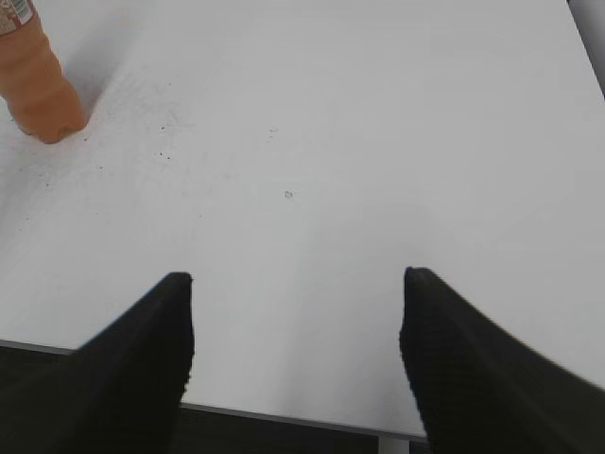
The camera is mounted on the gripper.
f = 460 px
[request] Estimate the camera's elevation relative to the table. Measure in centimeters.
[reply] The camera is at 32.8 cm.
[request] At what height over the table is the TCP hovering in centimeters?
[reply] The tips are 21.6 cm up.
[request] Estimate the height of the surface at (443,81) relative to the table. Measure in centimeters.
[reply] It's 0.0 cm up.
